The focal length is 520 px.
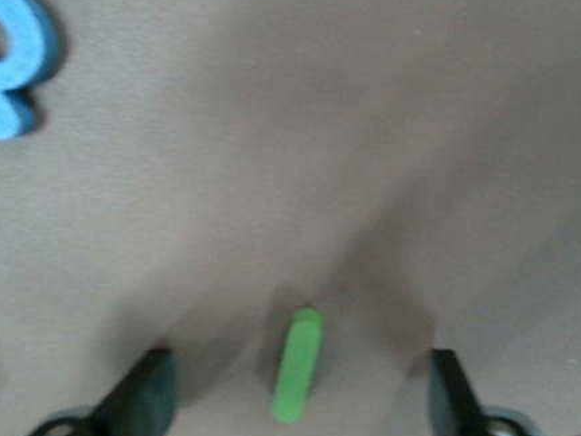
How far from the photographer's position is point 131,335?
15.1cm

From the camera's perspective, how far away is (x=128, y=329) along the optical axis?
0.494 feet

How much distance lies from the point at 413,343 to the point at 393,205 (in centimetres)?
4.2

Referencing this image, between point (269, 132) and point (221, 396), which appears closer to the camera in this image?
point (269, 132)

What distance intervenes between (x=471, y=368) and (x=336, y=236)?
0.188ft

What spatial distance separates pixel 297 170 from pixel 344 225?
0.020 m

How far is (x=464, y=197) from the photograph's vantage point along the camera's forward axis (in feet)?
0.447

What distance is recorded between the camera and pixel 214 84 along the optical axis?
0.427ft

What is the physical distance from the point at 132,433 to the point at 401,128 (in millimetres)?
99

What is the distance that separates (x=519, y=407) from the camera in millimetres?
155

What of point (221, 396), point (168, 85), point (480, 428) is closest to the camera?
point (480, 428)

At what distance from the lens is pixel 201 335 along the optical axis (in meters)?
0.151

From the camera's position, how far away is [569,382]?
15.2cm

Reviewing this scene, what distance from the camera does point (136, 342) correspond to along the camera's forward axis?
5.98 inches

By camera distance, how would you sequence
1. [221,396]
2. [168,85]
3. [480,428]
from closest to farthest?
1. [480,428]
2. [168,85]
3. [221,396]

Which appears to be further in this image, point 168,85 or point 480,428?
point 168,85

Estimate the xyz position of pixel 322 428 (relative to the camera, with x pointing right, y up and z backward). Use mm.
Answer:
(10, -62, -159)

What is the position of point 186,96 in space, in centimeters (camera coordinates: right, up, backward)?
(-2.6, 3.1, -13.1)

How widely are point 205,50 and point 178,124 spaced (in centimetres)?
2.0

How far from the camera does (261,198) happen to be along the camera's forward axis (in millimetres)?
138

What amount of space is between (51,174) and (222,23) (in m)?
0.058

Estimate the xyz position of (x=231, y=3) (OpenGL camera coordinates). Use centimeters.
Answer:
(-1.4, 5.2, -12.4)

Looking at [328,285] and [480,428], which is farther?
[328,285]
